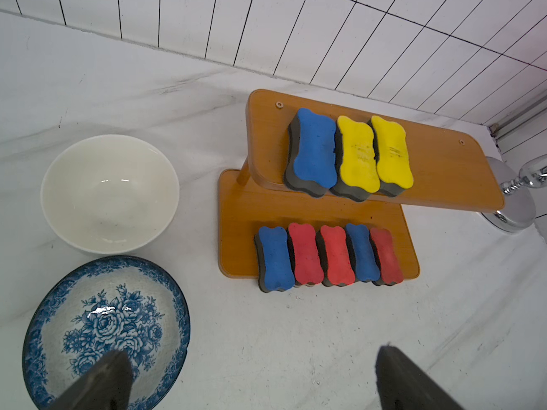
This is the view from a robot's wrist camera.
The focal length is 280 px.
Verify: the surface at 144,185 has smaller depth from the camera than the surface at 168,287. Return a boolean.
false
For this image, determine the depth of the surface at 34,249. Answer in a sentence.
The depth is 0.253 m.
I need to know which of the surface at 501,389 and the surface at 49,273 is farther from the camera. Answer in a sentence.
The surface at 501,389 is the more distant one.
